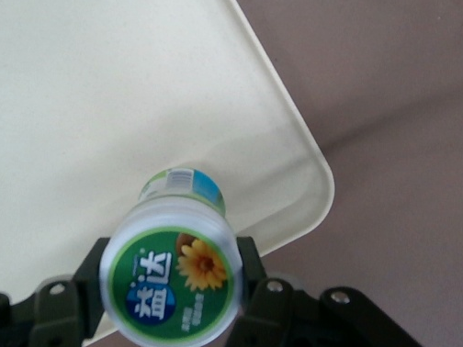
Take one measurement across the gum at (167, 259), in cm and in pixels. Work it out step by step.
Actual size ~ 5.1 cm
Edge pixels: (100, 264), (239, 254)
Size in the image = sqrt((239 - 100)**2 + (264 - 254)**2) = 139 px
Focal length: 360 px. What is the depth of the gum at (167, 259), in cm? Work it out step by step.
Depth = focal length * actual size / size in the image = 360 * 5.1 / 139 = 13.2 cm
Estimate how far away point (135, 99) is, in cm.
23.6
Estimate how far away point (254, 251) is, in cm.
12.9
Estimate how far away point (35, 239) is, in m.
0.256
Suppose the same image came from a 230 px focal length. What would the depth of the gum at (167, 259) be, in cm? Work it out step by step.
Depth = focal length * actual size / size in the image = 230 * 5.1 / 139 = 8.4 cm
